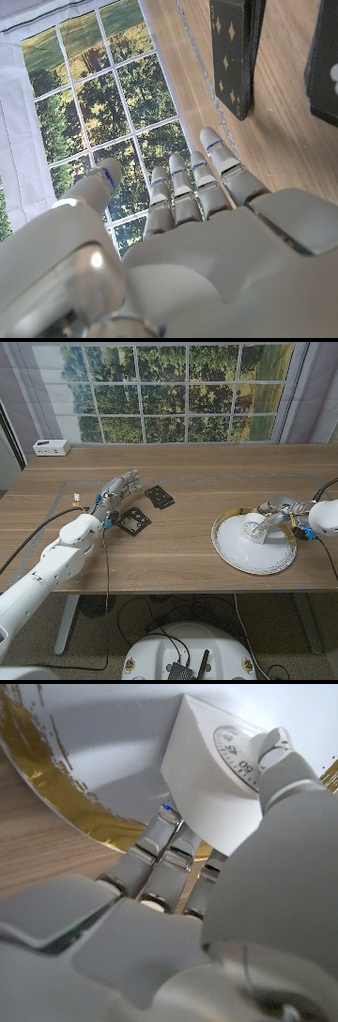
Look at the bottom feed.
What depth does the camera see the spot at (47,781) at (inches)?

6.7 inches.

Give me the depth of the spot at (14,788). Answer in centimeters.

17.8 centimeters, roughly.

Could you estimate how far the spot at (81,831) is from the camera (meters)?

I'd estimate 0.199 meters.

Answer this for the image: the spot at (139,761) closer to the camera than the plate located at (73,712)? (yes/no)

no

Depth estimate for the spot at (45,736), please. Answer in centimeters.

Around 15.4 centimeters.

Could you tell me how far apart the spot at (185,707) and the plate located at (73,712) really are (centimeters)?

Roughly 6.1 centimeters in a straight line.

